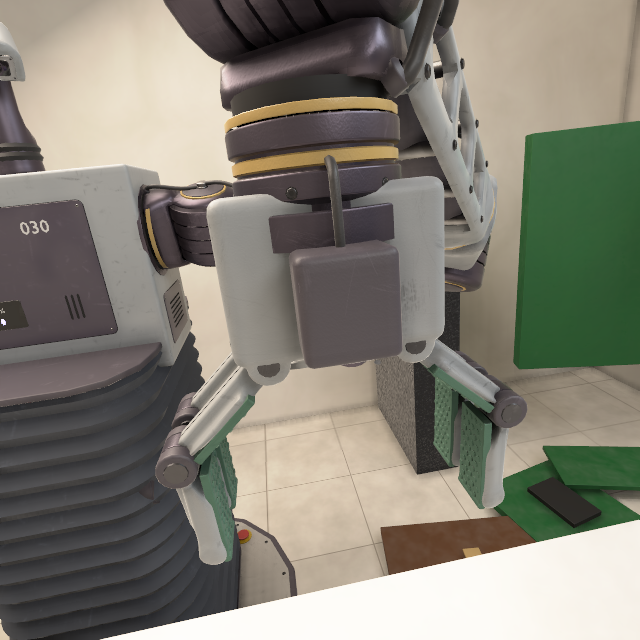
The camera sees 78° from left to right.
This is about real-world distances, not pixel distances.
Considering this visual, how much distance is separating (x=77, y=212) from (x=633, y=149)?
144.9cm

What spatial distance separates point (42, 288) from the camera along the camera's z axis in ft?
1.800

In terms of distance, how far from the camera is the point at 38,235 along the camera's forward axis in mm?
528

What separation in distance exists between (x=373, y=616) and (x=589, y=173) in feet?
4.389

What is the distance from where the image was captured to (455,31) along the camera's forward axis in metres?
1.671

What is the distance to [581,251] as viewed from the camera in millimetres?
1278

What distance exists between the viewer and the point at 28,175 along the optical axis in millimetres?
507

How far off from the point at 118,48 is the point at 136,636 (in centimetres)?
185.1

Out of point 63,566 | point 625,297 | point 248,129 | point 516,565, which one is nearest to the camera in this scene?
point 248,129

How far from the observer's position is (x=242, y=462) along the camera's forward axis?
1.805 m

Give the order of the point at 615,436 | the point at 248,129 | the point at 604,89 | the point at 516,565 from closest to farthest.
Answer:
1. the point at 248,129
2. the point at 516,565
3. the point at 615,436
4. the point at 604,89

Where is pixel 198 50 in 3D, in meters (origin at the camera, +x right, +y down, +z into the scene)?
(-0.476, -1.056, 1.555)

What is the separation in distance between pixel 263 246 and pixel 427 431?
5.125 ft

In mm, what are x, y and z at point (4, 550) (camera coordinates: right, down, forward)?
(-424, 310, 533)

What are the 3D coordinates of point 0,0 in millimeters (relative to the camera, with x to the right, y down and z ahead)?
(-1145, -1145, 1422)

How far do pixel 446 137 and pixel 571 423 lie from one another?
2.042 meters

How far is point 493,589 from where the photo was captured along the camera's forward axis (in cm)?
40.0

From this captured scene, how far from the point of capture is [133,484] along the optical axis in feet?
1.763

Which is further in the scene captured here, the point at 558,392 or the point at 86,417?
the point at 558,392

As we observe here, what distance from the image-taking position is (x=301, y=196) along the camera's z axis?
12.5 cm

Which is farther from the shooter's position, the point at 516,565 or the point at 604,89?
the point at 604,89

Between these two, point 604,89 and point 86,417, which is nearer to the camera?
point 86,417

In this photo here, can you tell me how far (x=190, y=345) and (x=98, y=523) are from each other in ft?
1.176
